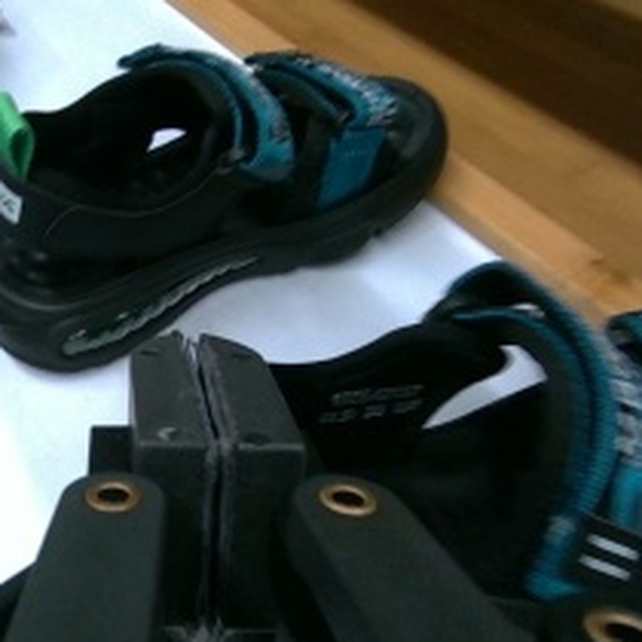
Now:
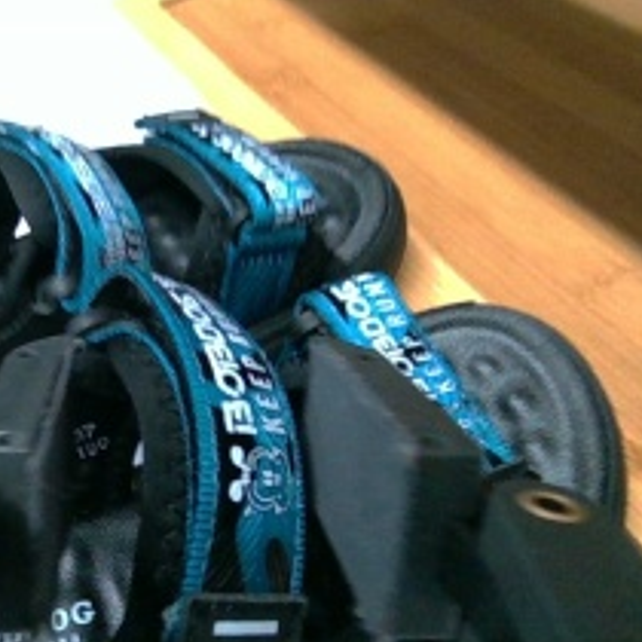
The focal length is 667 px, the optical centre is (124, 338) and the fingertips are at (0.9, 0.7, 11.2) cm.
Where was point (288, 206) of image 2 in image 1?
[378, 109]
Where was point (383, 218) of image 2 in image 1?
[432, 130]
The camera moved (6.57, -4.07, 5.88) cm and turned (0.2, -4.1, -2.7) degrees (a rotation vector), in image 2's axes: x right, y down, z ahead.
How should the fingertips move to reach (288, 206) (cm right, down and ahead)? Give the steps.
In image 1: (378, 109)
Lens distortion: small
With the camera's turn undone = (378, 109) rotated by (-0.2, 4.1, 2.7) degrees = (445, 118)
Shift in x = 445 − 288 = 157 px
Pixels from centre = 445 − 124 = 321 px
Depth = (focal length × move right − pixels from centre × move ahead) / shift = (667 × 6.57 − 321 × 5.88) / 157 = (4382.19 − 1887.48) / 157 = 2494.71 / 157 = 15.9 cm
Right of the camera = (x − centre x) × depth / focal length = (288 − 124) × 15.9 / 667 = 3.9 cm
Down from the camera = (y − centre y) × depth / focal length = (206 − 338) × 15.9 / 667 = -3.1 cm
Offset = (right, down, depth) − fingertips = (3.9, -3.1, 15.9) − (0.9, 0.7, 11.2) = (3.0, -3.8, 4.7) cm
Between the fingers? no
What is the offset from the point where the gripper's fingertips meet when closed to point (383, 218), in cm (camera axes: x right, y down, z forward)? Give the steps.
In image 1: (432, 130)
Lens distortion: small
With the camera's turn undone = (432, 130) rotated by (-0.2, 4.1, 2.7) degrees = (502, 141)
Shift in x = 502 − 383 = 119 px
Pixels from centre = 502 − 124 = 378 px
Depth = (focal length × move right − pixels from centre × move ahead) / shift = (667 × 6.57 − 378 × 5.88) / 119 = (4382.19 − 2222.64) / 119 = 2159.55 / 119 = 18.1 cm
Right of the camera = (x − centre x) × depth / focal length = (383 − 124) × 18.1 / 667 = 7.0 cm
Down from the camera = (y − centre y) × depth / focal length = (218 − 338) × 18.1 / 667 = -3.3 cm
Offset = (right, down, depth) − fingertips = (7.0, -3.3, 18.1) − (0.9, 0.7, 11.2) = (6.1, -4.0, 6.9) cm
Between the fingers? no
